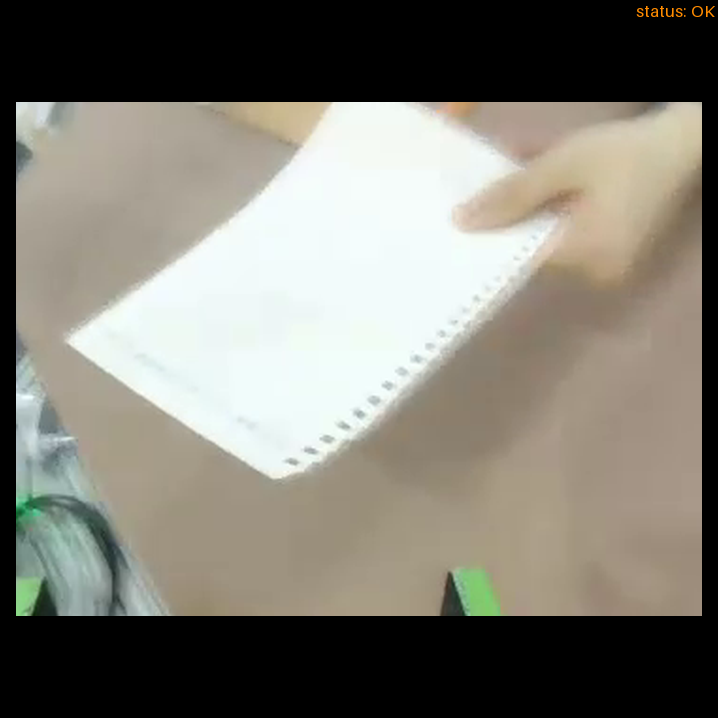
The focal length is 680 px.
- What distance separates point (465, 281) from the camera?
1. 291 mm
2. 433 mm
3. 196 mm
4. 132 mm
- 1. 291 mm
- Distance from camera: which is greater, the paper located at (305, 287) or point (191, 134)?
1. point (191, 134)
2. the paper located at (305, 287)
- 1. point (191, 134)
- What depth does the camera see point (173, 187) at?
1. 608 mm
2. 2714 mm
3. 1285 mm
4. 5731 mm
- 1. 608 mm
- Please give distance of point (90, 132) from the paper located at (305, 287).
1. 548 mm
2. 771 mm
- 1. 548 mm
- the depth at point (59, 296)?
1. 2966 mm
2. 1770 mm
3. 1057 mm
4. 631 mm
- 4. 631 mm
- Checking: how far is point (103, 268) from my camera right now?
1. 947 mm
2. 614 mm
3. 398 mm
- 2. 614 mm
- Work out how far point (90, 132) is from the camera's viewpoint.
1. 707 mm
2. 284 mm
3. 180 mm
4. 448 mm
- 1. 707 mm
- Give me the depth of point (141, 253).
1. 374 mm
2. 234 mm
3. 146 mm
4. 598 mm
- 4. 598 mm
